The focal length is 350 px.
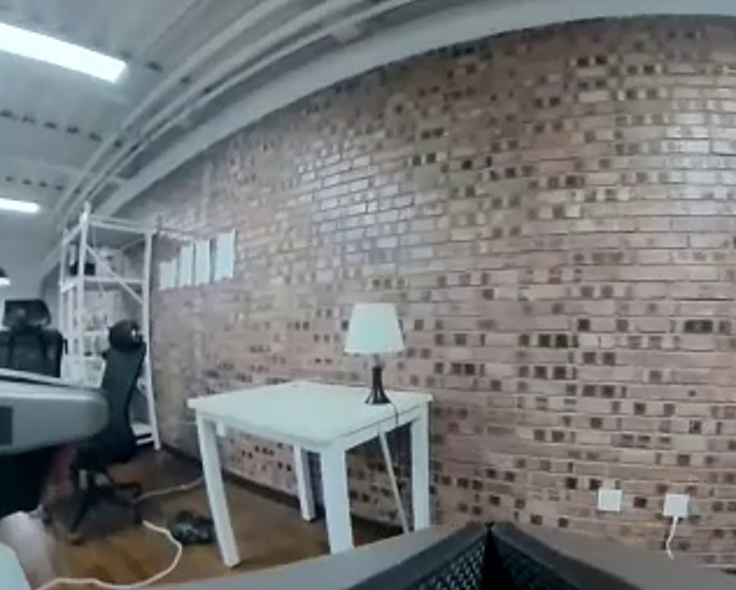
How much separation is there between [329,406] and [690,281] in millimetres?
1347

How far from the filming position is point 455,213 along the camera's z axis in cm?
139.8

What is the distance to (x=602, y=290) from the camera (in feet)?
3.35

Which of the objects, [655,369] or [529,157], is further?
[529,157]

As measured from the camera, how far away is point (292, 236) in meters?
1.97

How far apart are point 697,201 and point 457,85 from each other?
111.6cm

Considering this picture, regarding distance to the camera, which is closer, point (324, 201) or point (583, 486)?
point (583, 486)

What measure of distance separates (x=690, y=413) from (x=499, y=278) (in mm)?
864

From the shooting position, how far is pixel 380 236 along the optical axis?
1.61m

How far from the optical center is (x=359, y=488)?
5.193 feet

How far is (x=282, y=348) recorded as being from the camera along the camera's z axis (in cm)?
195.1

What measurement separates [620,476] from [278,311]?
71.90 inches

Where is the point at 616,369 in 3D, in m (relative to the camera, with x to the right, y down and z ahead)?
(0.832, 0.240, 0.962)

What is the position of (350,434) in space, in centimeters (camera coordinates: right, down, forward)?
(-6.5, 39.8, 98.5)

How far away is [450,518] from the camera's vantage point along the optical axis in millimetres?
1286

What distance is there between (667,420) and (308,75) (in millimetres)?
2521

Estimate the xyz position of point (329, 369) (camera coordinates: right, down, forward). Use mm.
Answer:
(-195, 358, 1736)

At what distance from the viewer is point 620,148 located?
101.9 centimetres

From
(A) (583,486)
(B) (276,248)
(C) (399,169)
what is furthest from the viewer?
(B) (276,248)

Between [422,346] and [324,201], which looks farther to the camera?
[324,201]

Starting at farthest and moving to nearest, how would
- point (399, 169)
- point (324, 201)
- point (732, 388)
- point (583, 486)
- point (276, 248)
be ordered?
1. point (276, 248)
2. point (324, 201)
3. point (399, 169)
4. point (583, 486)
5. point (732, 388)

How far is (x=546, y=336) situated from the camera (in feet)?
3.70

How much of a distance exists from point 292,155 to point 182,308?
4.695 ft
